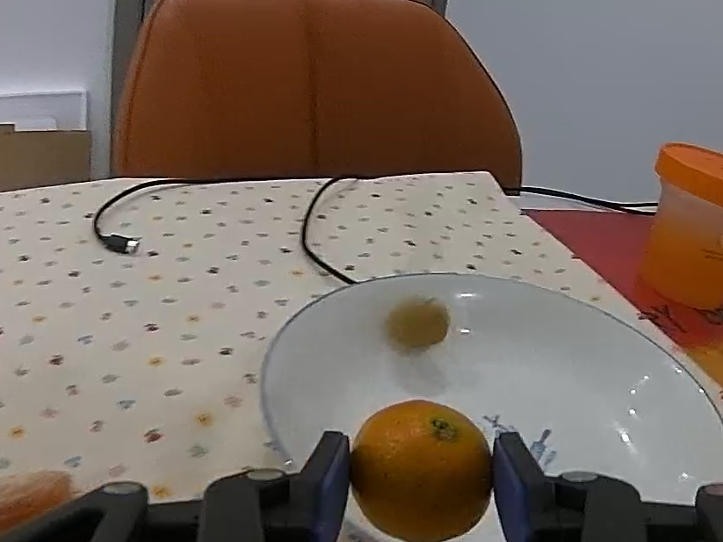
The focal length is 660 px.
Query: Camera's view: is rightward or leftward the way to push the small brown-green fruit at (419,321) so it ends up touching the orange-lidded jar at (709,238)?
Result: Rightward.
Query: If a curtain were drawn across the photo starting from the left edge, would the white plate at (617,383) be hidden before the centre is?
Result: No.
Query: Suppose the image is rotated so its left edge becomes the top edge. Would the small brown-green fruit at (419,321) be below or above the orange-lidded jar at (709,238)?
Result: Above.
